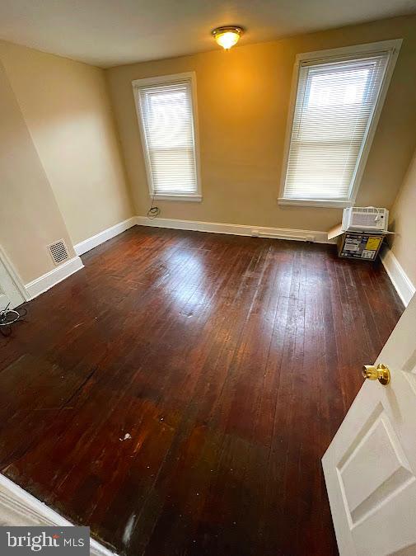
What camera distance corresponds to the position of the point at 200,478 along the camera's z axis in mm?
1108

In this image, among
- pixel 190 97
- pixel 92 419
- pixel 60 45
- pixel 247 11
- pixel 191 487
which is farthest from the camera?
pixel 190 97

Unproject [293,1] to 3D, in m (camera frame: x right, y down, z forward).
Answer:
(0.65, -2.10, 1.74)

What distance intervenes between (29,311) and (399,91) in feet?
14.2

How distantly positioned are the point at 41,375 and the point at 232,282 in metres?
1.86

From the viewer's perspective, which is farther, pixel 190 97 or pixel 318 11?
pixel 190 97

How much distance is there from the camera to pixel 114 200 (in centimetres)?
374

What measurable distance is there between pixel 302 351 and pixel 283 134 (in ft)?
8.57

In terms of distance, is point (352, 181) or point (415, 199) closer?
point (415, 199)

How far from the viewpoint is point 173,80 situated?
2.96 metres

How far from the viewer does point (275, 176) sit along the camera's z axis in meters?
3.14

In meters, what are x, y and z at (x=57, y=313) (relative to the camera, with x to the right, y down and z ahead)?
(-1.47, 0.34, 2.24)

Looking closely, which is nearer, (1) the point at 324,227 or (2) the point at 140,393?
(2) the point at 140,393

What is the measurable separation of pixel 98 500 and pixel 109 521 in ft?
0.34

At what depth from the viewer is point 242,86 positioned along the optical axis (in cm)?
275

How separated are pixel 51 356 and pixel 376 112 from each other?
390 cm

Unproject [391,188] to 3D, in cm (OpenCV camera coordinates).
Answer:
(219, -106, 274)

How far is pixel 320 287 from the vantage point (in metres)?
2.45

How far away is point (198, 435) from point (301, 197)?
120 inches

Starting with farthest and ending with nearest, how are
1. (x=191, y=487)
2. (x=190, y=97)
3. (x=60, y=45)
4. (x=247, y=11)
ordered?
(x=190, y=97)
(x=60, y=45)
(x=247, y=11)
(x=191, y=487)

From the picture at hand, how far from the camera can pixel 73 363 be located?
5.64 ft

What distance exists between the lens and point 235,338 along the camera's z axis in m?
1.87

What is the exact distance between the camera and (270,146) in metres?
2.99
